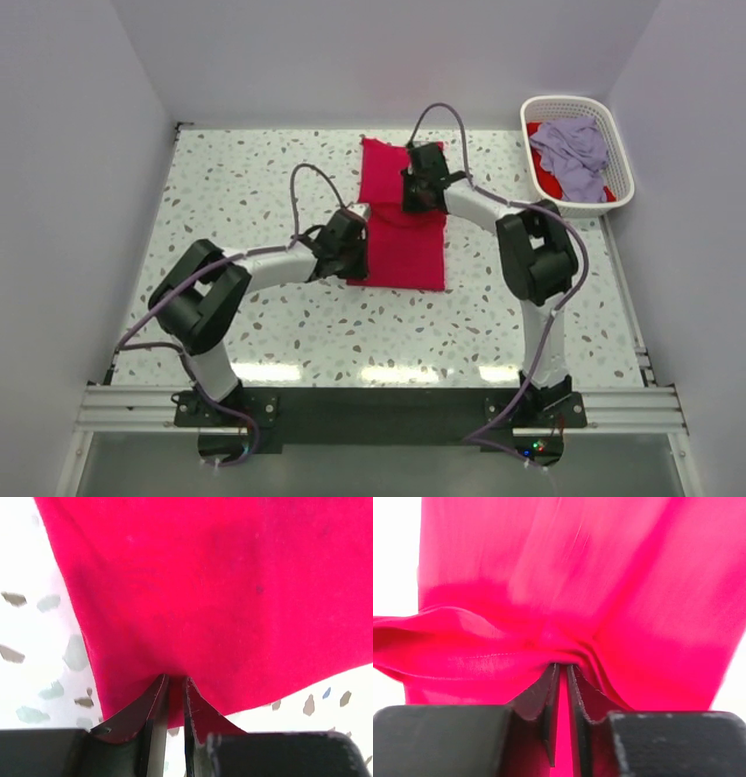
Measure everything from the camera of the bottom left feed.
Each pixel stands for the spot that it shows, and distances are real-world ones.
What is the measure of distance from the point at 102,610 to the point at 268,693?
4.93 inches

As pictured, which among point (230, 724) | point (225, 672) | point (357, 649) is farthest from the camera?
point (357, 649)

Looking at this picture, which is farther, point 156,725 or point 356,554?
point 356,554

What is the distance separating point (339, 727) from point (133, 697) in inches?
7.45

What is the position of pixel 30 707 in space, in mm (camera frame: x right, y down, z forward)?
(-84, 38, 134)

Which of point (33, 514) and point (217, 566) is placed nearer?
point (33, 514)

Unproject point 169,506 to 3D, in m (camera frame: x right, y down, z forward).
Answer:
(-0.009, -0.068, 0.130)

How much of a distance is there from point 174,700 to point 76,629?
0.071 metres

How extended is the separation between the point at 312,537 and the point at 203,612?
85mm

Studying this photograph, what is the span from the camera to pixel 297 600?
16.2 centimetres

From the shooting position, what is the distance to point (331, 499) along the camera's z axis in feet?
0.498

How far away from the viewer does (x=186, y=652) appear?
15.0cm

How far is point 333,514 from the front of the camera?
15.4cm

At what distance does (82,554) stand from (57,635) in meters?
0.043

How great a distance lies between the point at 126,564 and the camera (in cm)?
13.0

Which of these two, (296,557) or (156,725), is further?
(296,557)

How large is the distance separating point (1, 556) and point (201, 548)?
97mm

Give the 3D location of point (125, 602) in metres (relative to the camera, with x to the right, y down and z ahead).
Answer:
(-0.033, -0.019, 0.134)

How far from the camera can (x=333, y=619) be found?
173 mm

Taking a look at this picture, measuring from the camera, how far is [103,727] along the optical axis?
0.247ft

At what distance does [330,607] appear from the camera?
6.69 inches

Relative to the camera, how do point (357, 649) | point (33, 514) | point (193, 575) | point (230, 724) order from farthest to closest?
point (357, 649), point (193, 575), point (33, 514), point (230, 724)

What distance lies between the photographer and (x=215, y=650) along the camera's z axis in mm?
154
